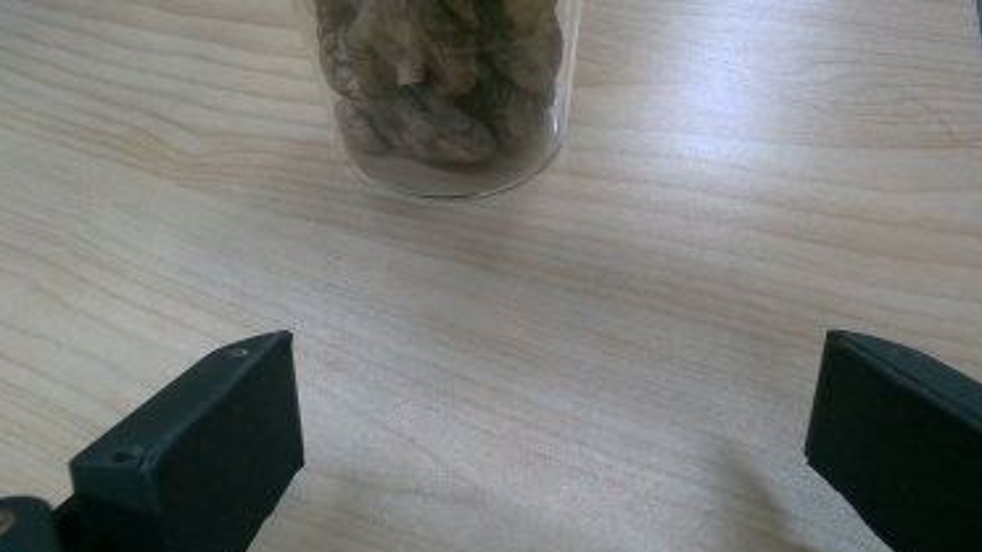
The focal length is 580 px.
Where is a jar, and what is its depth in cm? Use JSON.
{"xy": [447, 72], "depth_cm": 11.8}
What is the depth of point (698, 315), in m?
0.127
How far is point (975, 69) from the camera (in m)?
0.175
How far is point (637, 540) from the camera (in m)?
0.102
